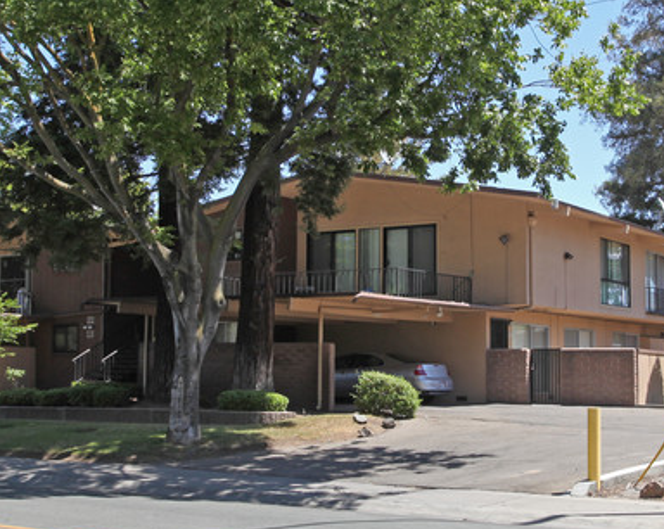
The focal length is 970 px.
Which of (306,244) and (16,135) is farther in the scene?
(306,244)

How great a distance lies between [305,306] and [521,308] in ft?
24.5

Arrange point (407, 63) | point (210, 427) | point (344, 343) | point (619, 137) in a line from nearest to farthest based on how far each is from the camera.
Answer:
point (407, 63) < point (210, 427) < point (344, 343) < point (619, 137)

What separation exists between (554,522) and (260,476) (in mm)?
5597

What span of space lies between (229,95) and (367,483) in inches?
258

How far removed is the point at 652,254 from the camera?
36036 millimetres

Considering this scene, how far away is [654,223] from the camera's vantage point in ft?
153

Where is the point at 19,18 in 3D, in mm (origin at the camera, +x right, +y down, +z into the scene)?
(-4656, -3674, 14465)

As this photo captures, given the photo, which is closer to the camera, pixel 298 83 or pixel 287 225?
pixel 298 83

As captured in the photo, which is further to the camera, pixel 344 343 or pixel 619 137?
pixel 619 137

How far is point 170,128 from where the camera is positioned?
1458cm

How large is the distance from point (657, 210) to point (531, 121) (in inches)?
1283

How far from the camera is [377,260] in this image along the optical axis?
31.4 metres

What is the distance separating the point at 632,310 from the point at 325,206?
14.8 m

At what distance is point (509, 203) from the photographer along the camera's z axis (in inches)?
1138

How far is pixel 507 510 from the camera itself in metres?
12.1

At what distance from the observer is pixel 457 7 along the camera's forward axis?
14.6 m

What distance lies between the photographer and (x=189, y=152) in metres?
15.4

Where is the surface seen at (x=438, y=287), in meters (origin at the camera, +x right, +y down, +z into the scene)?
(3.22, 0.71, 29.36)

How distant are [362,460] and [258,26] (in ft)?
24.9

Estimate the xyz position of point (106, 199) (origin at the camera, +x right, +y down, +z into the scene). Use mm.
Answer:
(-4028, -1156, 17261)

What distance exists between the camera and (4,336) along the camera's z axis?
2796cm

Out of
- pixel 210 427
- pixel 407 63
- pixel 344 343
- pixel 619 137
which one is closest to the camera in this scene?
pixel 407 63
